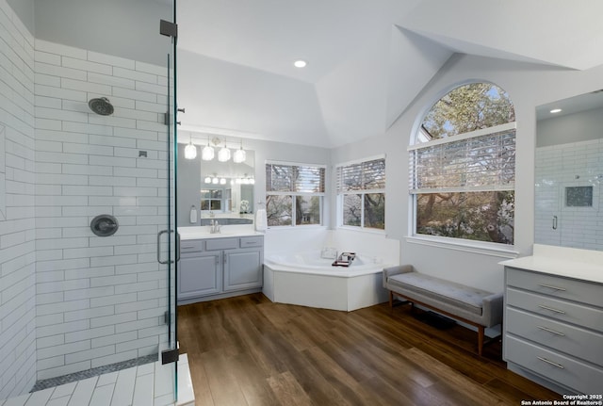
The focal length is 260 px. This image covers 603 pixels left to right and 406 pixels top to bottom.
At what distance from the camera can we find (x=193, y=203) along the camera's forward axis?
12.5ft

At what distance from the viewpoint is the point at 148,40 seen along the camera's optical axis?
2.17 meters

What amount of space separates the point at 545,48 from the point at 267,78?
2.69m

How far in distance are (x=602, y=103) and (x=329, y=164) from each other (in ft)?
11.5

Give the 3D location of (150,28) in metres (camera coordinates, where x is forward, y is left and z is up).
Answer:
(2.17, 1.26, 1.45)

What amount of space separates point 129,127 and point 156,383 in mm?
1898

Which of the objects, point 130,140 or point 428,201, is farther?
point 428,201

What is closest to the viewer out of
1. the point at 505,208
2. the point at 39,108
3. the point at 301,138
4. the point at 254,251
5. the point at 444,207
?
the point at 39,108

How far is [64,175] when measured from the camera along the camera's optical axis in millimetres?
1961

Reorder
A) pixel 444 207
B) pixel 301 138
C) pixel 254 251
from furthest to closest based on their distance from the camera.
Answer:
pixel 301 138 → pixel 254 251 → pixel 444 207

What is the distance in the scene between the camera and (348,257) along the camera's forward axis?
12.9ft

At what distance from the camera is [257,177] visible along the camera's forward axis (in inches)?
168

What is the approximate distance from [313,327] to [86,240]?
2200 mm

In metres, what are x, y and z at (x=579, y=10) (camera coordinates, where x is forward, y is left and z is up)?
(1.79, -1.91, 1.32)

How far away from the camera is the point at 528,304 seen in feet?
6.29

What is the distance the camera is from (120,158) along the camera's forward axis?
2.12 m

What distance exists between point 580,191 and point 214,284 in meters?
3.88

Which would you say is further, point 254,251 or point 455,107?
point 254,251

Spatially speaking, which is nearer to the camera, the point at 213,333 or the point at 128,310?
the point at 128,310

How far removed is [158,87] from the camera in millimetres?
2238

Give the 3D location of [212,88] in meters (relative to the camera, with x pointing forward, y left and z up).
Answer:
(3.27, 1.12, 1.44)

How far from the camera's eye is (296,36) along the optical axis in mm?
2547

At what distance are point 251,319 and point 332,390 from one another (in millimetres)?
1372
